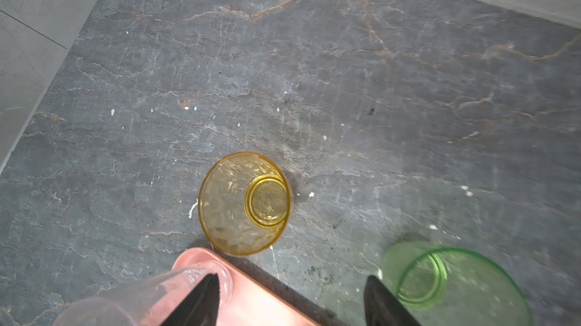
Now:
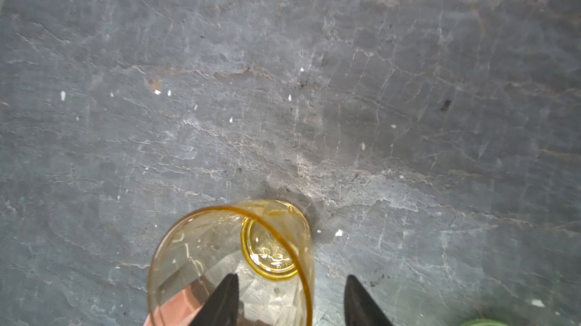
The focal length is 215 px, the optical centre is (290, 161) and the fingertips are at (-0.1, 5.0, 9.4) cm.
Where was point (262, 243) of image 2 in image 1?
[260, 205]
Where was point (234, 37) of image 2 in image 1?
[242, 73]
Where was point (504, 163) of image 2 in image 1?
[406, 143]
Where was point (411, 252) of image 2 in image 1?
[357, 202]
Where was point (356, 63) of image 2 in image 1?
[318, 88]
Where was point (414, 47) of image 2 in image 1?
[351, 79]
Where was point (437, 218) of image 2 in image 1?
[371, 179]
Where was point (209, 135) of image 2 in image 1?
[223, 135]
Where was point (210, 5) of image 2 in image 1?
[226, 54]
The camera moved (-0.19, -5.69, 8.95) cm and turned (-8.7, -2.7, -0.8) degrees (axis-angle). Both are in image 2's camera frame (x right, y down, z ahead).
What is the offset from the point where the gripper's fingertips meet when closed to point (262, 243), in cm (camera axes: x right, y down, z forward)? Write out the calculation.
Match in image 1: (260, 205)
Lens distortion: small
Corrected for the turn = (260, 205) rotated by (8.7, 2.7, 0.8) degrees = (270, 171)
Disparity in y = 171 - 243 = -72 px
Pixels from centre = 171 - 161 = 10 px
Depth = (focal length * move down - pixels from centre * move ahead) / disparity = (215 * (-5.69) - 10 * 8.95) / (-72) = (-1223.35 - 89.5) / (-72) = -1312.85 / (-72) = 18.2 cm
Right of the camera: about -2.4 cm
Down from the camera: about 6.5 cm
Offset = (right, down, depth) - fingertips = (-2.4, 6.5, 18.2) - (-0.1, 5.0, 9.4) = (-2.3, 1.5, 8.8) cm
If I closed now, would that point be between the fingertips? no
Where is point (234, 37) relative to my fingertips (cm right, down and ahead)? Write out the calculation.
Match in image 1: (242, 73)
Lens distortion: small, but non-square pixels can throw off triangulation
Depth: about 19.7 cm
Right of the camera: about -5.1 cm
Down from the camera: about -10.7 cm
Offset = (right, down, depth) - fingertips = (-5.1, -10.7, 19.7) - (-0.1, 5.0, 9.4) = (-5.0, -15.7, 10.3) cm
If I closed now, would that point be between the fingertips? no
